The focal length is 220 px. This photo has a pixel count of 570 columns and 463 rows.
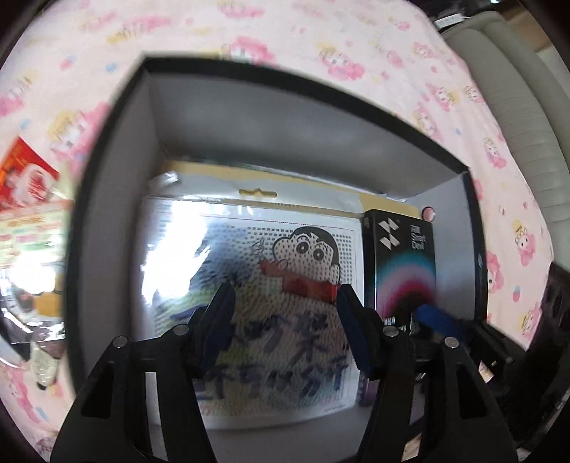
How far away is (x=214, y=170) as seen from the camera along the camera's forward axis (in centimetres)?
15.9

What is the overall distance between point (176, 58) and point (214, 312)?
0.13m

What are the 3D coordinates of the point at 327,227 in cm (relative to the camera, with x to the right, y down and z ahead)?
(3.3, -0.3, 16.1)

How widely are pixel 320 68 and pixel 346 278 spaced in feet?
0.90

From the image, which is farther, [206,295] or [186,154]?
[186,154]

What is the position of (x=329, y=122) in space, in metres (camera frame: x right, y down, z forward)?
(0.033, -0.077, 0.138)

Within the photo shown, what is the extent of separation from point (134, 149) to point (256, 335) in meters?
0.14

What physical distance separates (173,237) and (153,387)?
10.8cm

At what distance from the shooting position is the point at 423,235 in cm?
19.7

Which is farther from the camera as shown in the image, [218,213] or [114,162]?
[218,213]

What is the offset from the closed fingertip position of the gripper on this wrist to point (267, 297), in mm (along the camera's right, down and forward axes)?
(-10, 8, 8)

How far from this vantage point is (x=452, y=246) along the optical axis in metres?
0.18

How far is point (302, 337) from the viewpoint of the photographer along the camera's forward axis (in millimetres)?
140

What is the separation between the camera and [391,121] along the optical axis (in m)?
0.13

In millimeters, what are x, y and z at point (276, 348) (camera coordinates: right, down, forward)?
(-4, 78, 133)

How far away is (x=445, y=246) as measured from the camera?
19.4cm

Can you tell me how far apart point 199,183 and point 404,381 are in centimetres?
16.3

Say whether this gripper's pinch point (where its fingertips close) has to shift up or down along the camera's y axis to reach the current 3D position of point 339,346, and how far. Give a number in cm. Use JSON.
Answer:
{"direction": "down", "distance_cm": 5.2}

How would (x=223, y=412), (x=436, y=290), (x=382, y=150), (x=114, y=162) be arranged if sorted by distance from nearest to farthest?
1. (x=114, y=162)
2. (x=223, y=412)
3. (x=382, y=150)
4. (x=436, y=290)

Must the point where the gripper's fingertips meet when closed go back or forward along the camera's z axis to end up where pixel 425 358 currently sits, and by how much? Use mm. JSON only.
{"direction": "back", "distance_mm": 70}

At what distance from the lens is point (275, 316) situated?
0.451ft

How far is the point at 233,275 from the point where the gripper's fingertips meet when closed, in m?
0.03

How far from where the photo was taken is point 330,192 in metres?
0.18

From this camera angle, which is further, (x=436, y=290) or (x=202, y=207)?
(x=436, y=290)

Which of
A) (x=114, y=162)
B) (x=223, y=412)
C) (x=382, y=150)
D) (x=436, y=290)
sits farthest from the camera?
(x=436, y=290)

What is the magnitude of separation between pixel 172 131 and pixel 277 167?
0.10 m

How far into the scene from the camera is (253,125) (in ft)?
0.47
